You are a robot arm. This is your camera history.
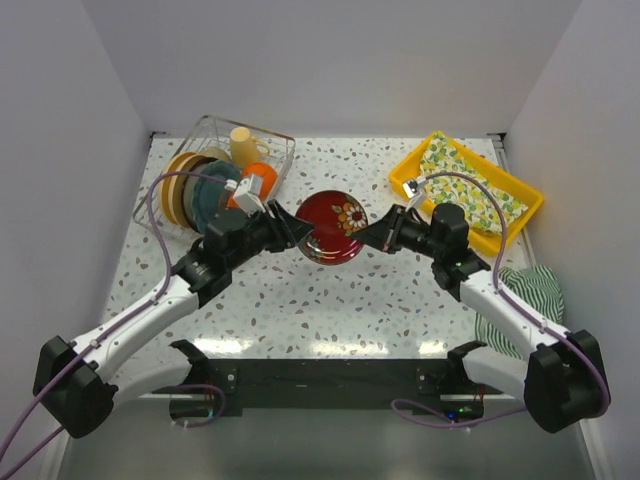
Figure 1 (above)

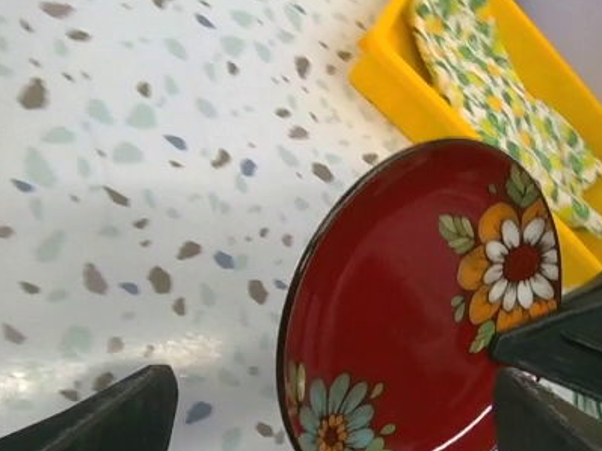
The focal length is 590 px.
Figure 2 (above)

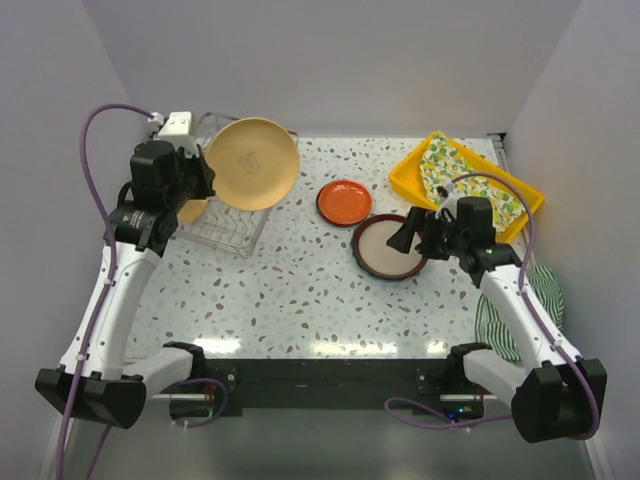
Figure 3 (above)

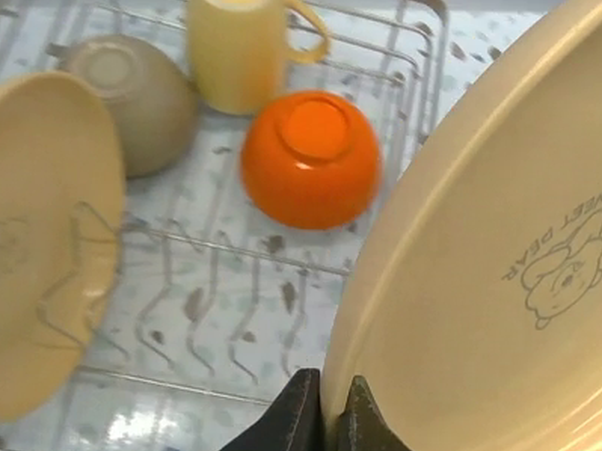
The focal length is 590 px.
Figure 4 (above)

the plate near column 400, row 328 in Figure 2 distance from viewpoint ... 239 millimeters.
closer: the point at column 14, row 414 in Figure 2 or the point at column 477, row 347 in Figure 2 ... The point at column 477, row 347 in Figure 2.
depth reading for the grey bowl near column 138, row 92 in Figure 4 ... 436 millimeters.
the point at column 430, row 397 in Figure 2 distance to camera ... 253 millimeters.
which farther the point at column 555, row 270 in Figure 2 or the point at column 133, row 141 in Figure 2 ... The point at column 133, row 141 in Figure 2.
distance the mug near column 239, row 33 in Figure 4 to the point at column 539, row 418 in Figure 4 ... 333 millimeters.
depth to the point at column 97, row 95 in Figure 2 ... 418 millimeters.
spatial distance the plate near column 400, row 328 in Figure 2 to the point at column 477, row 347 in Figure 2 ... 51 millimeters.
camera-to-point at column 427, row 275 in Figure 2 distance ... 242 millimeters.
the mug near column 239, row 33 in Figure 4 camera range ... 432 millimeters.
